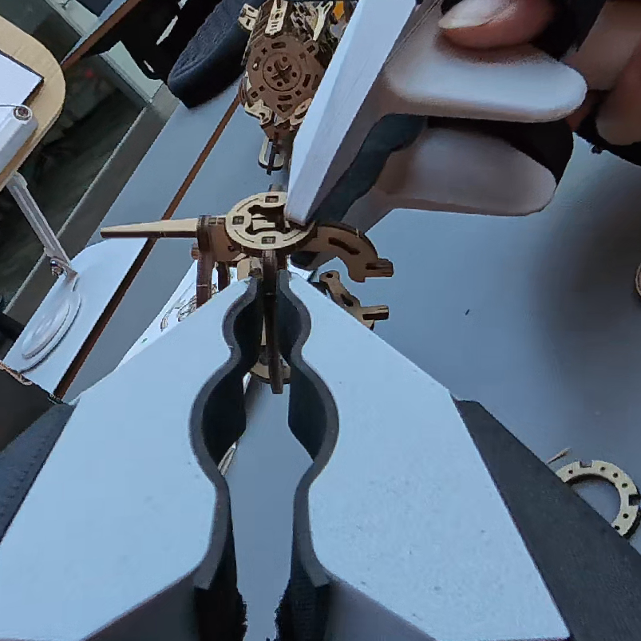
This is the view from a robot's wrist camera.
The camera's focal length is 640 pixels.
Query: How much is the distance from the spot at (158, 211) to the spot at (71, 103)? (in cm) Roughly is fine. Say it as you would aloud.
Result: Four hundred eighty-nine centimetres.
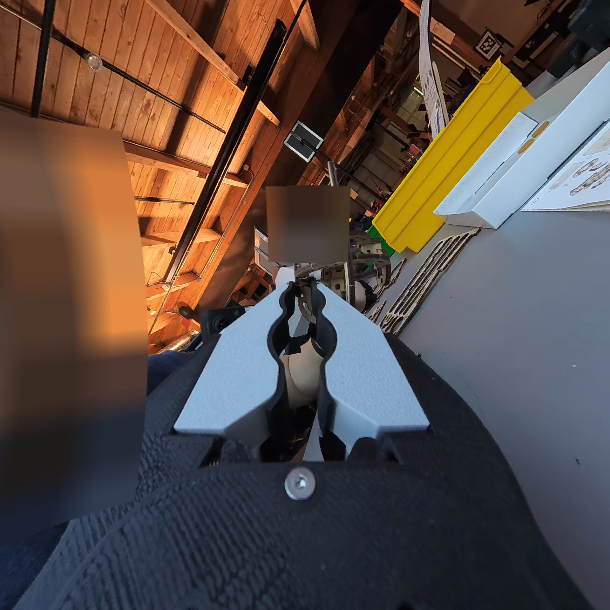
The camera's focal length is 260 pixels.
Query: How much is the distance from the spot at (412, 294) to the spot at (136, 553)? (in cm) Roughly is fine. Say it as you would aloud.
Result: Thirty-six centimetres.
